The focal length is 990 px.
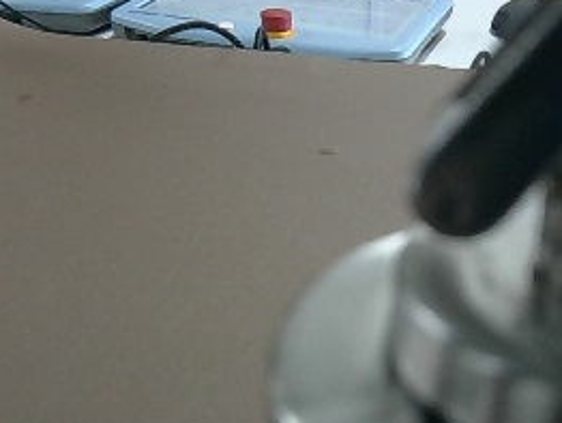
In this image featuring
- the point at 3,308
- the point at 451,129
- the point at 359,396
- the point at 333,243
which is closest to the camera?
the point at 451,129

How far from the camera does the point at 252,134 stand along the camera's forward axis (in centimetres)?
54.0

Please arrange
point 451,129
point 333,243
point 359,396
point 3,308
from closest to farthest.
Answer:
point 451,129 < point 359,396 < point 3,308 < point 333,243

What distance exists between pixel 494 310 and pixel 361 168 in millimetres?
367

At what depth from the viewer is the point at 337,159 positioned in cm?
51.1

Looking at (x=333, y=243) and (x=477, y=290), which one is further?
(x=333, y=243)

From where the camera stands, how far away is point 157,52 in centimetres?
65.7

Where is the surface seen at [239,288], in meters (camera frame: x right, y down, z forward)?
(-0.016, 0.031, 0.399)

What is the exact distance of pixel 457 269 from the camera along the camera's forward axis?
0.485 ft

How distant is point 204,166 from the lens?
1.650 feet

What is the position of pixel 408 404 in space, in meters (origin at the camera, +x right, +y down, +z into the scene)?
(0.019, 0.028, 0.144)

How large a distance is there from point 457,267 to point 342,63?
0.51 meters

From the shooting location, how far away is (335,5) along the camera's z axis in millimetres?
1022

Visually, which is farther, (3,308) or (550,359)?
(3,308)

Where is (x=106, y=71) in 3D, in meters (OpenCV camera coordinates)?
(-0.104, -0.083, 0.621)

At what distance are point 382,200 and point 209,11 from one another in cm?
56.1

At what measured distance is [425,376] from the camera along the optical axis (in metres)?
0.14

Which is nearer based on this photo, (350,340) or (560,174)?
(560,174)

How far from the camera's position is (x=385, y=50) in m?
0.90

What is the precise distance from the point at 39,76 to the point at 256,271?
0.26m

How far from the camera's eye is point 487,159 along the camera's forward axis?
12.4 centimetres

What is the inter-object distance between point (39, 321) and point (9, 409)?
0.05 metres

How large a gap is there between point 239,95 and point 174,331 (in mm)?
248
